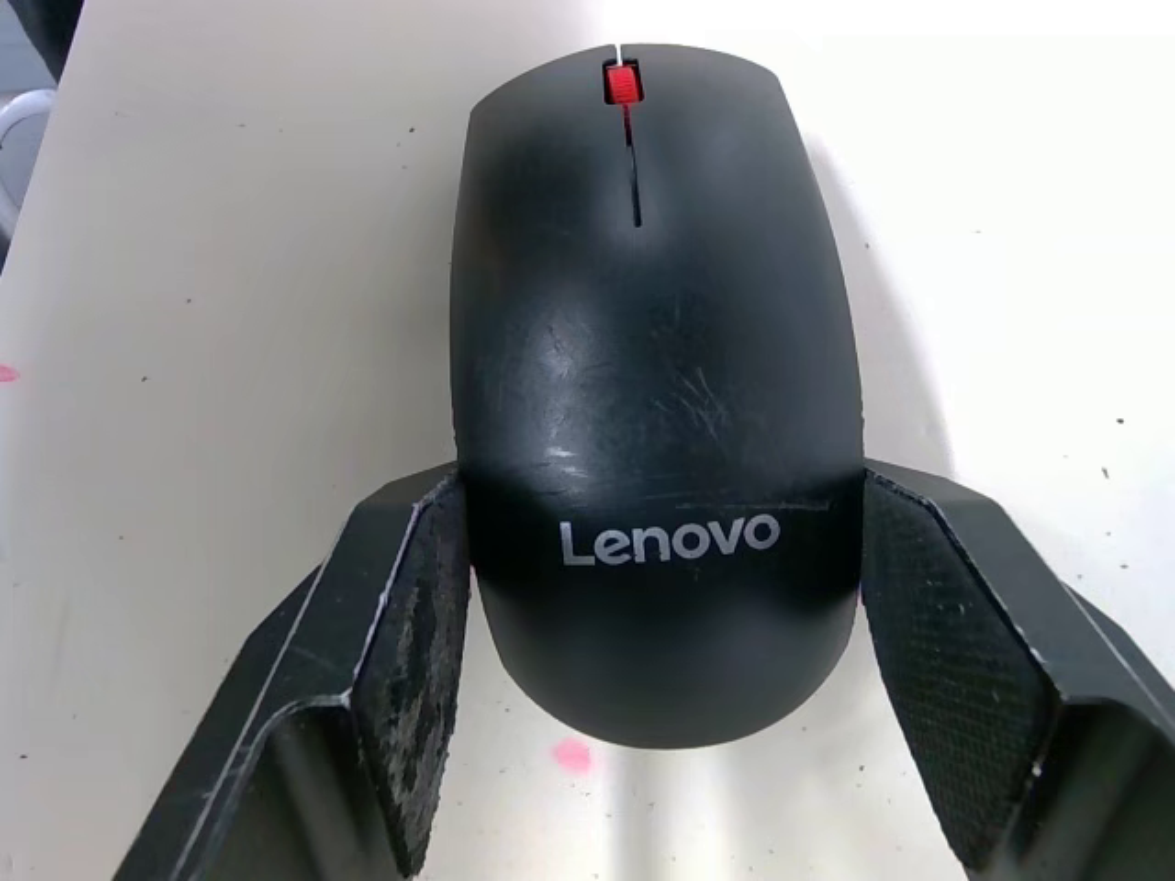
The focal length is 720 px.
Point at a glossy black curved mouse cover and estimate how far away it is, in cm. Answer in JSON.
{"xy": [658, 384], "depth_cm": 8.6}
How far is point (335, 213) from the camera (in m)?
0.139
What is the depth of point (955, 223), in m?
0.131
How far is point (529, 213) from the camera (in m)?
0.097
